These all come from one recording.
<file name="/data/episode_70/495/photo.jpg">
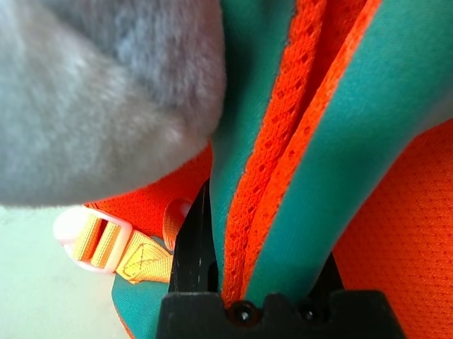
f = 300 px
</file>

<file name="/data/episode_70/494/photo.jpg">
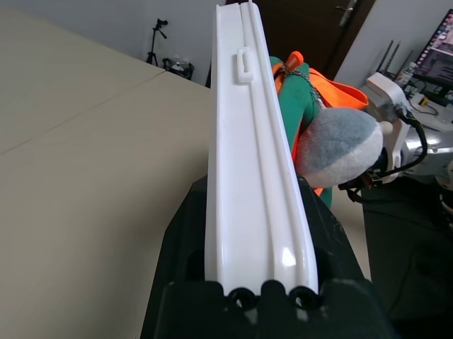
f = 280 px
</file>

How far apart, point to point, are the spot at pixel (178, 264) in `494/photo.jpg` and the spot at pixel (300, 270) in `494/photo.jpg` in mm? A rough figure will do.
31 mm.
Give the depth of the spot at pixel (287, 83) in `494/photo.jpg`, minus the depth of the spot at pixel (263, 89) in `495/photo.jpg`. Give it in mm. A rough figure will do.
208 mm.
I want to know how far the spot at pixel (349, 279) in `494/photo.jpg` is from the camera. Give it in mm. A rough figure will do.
65 mm.
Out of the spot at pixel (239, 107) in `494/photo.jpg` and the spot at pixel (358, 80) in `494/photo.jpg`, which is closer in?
The spot at pixel (239, 107) in `494/photo.jpg`.
